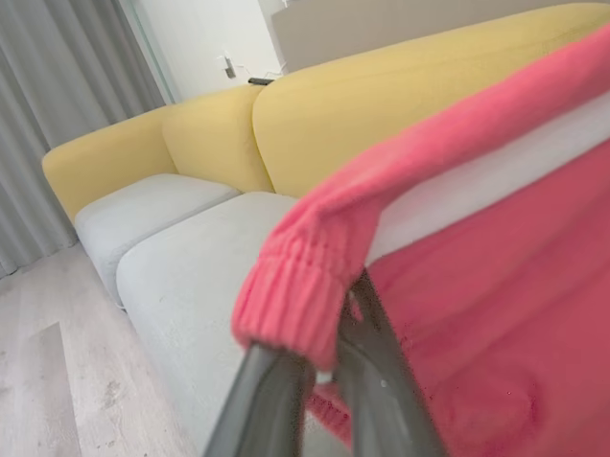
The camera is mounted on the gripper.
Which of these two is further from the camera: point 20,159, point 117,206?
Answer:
point 20,159
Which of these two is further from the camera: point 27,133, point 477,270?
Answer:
point 27,133
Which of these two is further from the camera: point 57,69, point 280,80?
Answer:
point 57,69
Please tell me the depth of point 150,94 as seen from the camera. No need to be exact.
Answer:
around 348 cm
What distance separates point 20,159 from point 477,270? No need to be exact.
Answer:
around 359 cm
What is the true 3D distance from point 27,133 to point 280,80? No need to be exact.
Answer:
around 240 cm
